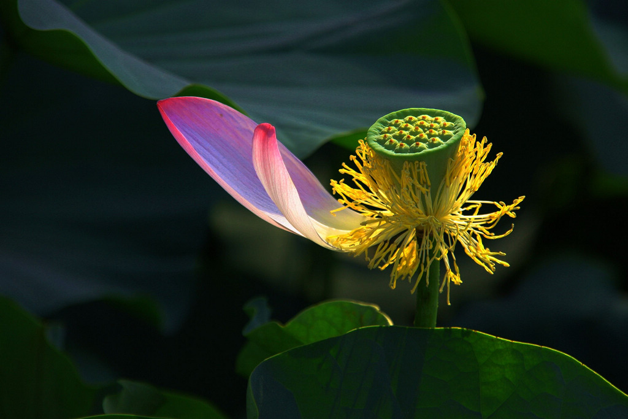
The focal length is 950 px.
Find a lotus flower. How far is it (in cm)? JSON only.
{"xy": [373, 195], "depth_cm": 34.6}
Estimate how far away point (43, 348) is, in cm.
40.1
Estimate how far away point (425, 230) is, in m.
0.341
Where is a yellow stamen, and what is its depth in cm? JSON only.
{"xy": [420, 212], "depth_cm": 33.9}
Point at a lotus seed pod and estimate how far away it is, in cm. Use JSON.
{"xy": [417, 138], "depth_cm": 33.1}
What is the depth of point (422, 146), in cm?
32.7
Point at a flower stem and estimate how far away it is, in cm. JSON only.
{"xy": [428, 298], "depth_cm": 33.5}
